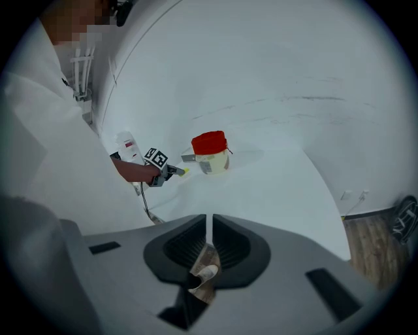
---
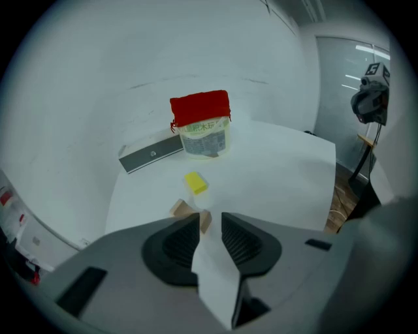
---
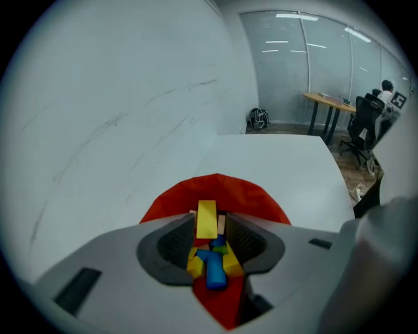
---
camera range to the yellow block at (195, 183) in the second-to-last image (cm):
20.5
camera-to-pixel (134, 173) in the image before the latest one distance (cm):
29.6
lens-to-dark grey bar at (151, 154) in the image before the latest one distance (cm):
32.0
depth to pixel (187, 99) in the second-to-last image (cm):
20.7
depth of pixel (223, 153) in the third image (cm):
45.8
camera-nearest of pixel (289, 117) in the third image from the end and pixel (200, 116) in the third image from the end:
pixel (289, 117) in the third image from the end
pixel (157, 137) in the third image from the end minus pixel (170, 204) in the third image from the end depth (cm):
60.5
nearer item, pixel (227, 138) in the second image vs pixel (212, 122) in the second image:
pixel (212, 122) in the second image
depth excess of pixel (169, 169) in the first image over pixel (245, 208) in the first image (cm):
13.4
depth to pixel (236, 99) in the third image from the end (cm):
52.2
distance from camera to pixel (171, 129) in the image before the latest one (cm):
28.0
